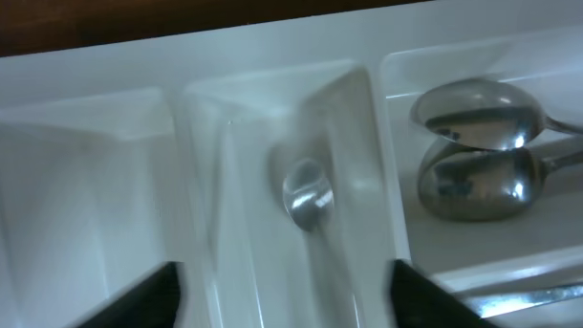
depth reading for the spot at <185, 144> (centimeters):
13.5
depth reading for the spot at <442, 155> (centimeters):
17.4
depth reading for the spot at <273, 322> (centimeters):
17.8
depth reading for the spot at <342, 142> (centimeters):
16.0
depth reading for the spot at <284, 50> (centimeters):
13.2
depth reading for the spot at <346, 308> (centimeters):
18.0
